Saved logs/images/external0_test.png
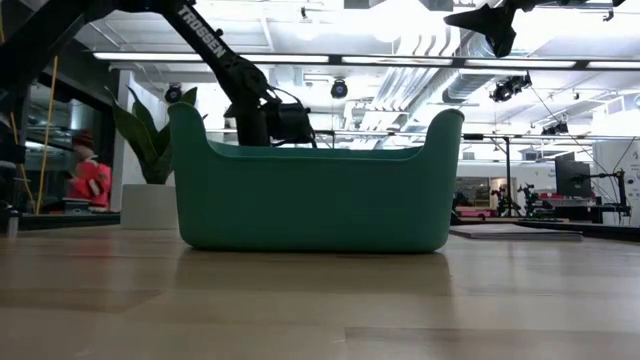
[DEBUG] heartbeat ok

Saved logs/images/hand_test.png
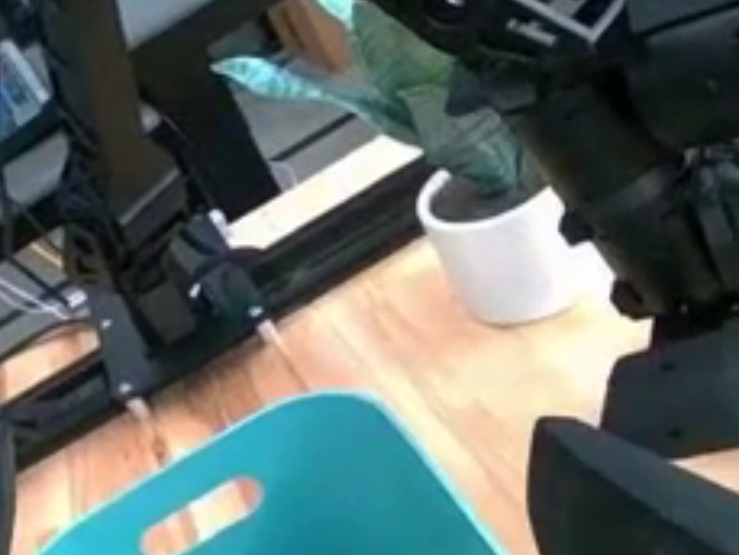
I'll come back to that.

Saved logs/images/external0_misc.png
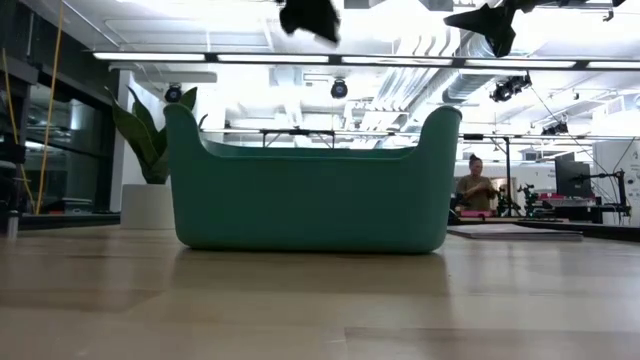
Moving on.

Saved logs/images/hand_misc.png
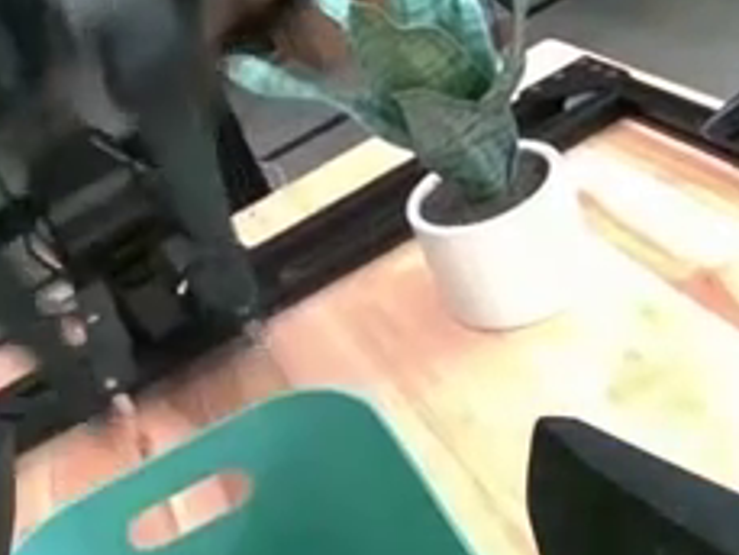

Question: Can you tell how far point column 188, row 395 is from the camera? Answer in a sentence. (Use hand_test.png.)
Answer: Measured from the camera, point column 188, row 395 is 720 mm away.

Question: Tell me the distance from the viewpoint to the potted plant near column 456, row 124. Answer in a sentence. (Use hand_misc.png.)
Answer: The potted plant near column 456, row 124 has a depth from the camera of 578 mm.

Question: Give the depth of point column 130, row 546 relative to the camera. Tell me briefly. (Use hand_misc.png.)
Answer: Point column 130, row 546 sits 459 mm from the camera.

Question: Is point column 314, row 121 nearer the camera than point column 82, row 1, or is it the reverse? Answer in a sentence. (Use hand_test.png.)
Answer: When point column 314, row 121 and point column 82, row 1 are compared by distance to the camera, the closer is point column 82, row 1.

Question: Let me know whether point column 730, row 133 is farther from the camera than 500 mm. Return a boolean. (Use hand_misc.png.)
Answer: True

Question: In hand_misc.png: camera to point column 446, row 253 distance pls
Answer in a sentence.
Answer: The distance between the lens and point column 446, row 253 is 631 mm.

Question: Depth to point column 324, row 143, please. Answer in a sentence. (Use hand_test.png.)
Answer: The range from the camera to point column 324, row 143 is 2648 mm.

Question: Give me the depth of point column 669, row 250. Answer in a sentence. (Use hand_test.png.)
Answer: In camera coordinates, point column 669, row 250 has a depth of 426 mm.

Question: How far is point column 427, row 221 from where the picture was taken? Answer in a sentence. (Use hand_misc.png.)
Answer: The distance between the lens and point column 427, row 221 is 649 mm.

